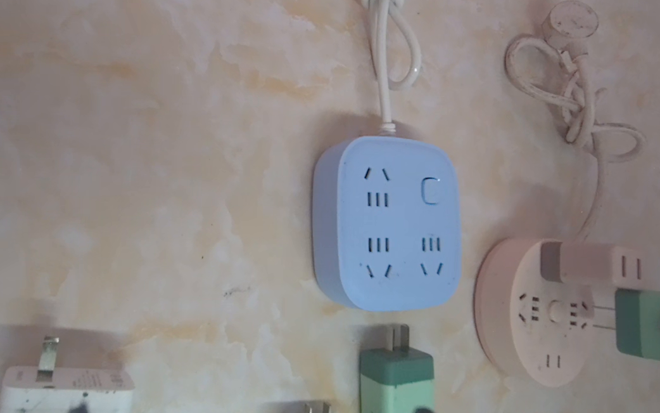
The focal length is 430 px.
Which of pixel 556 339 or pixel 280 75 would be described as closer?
pixel 280 75

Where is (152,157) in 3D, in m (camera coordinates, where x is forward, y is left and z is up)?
(0.214, 0.097, 0.025)

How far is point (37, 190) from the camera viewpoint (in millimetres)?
181

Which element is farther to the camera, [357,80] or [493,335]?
[493,335]

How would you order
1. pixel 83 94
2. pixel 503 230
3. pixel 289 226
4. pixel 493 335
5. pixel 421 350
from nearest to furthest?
pixel 83 94, pixel 289 226, pixel 421 350, pixel 493 335, pixel 503 230

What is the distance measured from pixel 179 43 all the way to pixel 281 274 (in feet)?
0.457

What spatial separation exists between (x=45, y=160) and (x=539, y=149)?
38.8 centimetres

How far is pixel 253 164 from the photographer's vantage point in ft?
0.817

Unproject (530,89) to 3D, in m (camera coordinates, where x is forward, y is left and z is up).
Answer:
(0.388, -0.159, 0.092)

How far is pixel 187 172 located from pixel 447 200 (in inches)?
6.67

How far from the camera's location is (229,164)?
0.788 feet

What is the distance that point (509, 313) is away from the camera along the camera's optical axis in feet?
1.080

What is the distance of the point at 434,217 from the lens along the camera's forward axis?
0.290 meters

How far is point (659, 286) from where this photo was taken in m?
0.511

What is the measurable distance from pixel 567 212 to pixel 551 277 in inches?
4.24

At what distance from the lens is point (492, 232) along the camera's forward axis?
0.370 meters

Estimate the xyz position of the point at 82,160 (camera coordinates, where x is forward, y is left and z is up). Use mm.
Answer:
(194, 125, 22)

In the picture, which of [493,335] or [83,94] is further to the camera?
[493,335]

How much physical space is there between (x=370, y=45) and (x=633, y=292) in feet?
0.777

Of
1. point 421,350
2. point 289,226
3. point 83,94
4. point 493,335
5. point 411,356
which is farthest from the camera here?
point 493,335

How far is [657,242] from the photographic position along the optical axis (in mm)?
515

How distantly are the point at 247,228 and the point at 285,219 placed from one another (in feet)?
0.085

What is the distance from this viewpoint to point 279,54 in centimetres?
26.3
